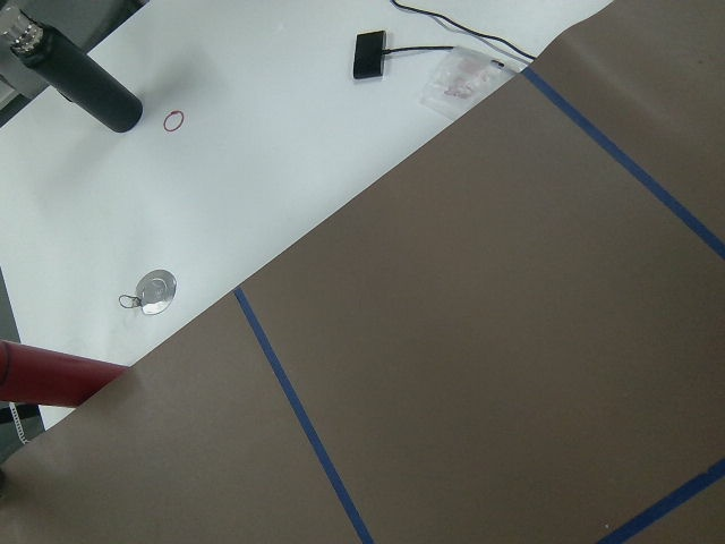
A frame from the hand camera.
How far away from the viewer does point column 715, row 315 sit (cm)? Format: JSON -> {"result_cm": 45.0}
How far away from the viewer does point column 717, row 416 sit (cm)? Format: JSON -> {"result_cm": 42.7}
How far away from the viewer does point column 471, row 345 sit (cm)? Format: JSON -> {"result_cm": 51.3}
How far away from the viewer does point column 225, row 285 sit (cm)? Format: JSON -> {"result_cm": 74.5}
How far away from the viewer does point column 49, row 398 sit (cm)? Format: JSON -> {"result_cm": 60.4}
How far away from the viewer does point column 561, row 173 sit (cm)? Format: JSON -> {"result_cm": 53.7}
